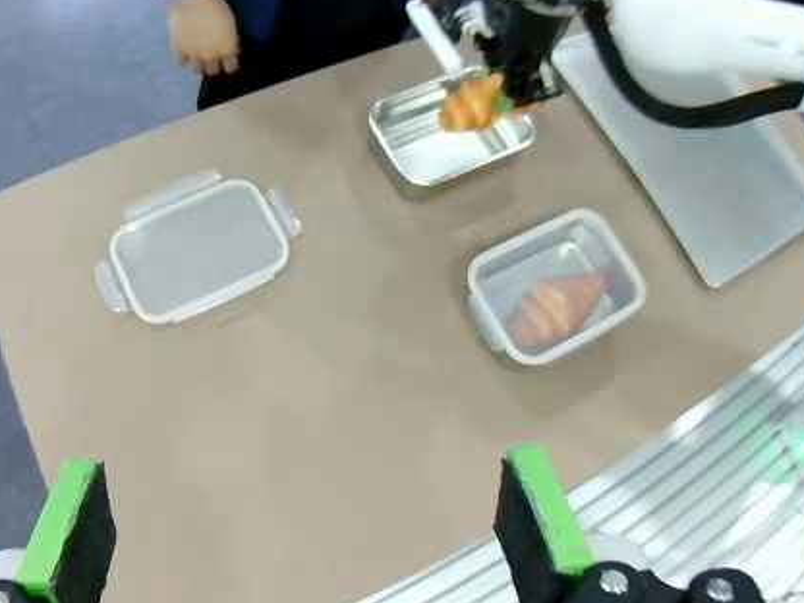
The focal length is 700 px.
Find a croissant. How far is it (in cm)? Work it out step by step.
Pixel: (557, 306)
Edges: (533, 285), (577, 329)
Span in the image = sqrt((577 - 533)^2 + (329 - 285)^2) = 62 px
Physical span: about 6.8 cm
Depth = focal length * physical span / span in the image = 700 * 6.8 / 62 = 76.8 cm
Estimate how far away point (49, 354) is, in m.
0.73
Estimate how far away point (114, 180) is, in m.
0.82
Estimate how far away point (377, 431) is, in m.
0.71
